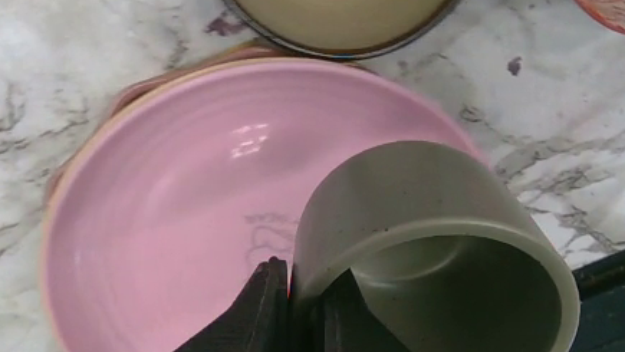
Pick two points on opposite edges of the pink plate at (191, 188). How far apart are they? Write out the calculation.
Actual size ≈ 16.1 cm
Opposite edges: (45, 299), (381, 79)
Size in pixels = √((381 - 45)² + (299 - 79)²) = 402 px
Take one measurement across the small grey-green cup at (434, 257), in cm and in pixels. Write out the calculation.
Actual size ≈ 6.5 cm
Opposite edges: (298, 232), (575, 284)
Size in pixels = √((575 - 298)² + (284 - 232)²) = 282 px
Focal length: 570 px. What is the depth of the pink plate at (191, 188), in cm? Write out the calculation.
Distance from the camera = focal length · actual size / size in pixels = 570 · 16.1 / 402 = 22.8 cm
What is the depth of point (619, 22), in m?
0.240
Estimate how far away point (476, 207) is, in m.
0.120
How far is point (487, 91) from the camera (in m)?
0.297
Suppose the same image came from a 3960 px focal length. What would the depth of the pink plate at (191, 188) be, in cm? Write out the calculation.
Distance from the camera = focal length · actual size / size in pixels = 3960 · 16.1 / 402 = 158.6 cm
